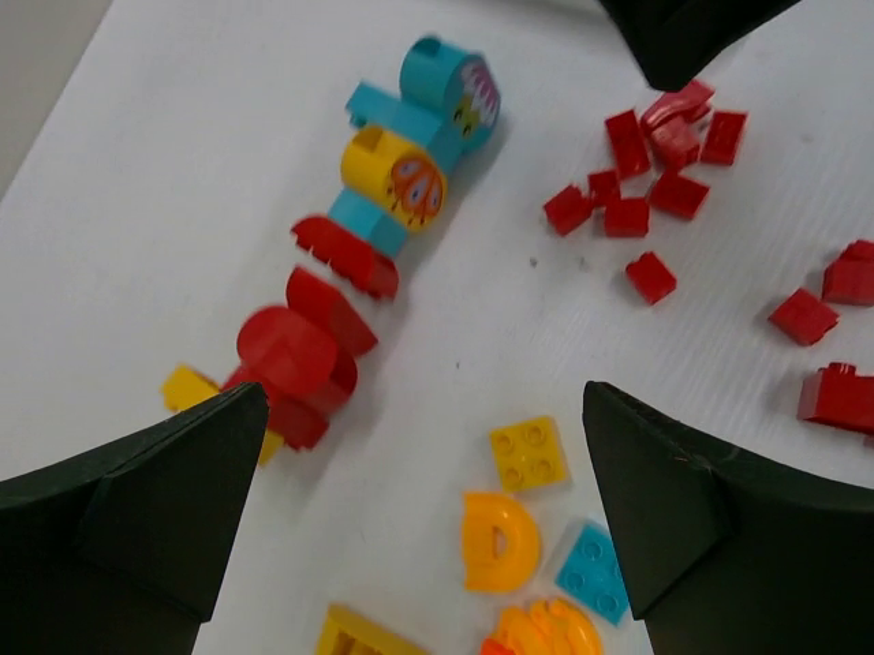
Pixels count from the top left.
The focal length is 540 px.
Q: Which direction, left or right, would you tug the cyan brick at (591, 571) to get it farther from the middle of the image?
A: Right
Q: To centre the cyan brick at (591, 571) by trimming the frame, which side should I trim, left or right?
A: Left
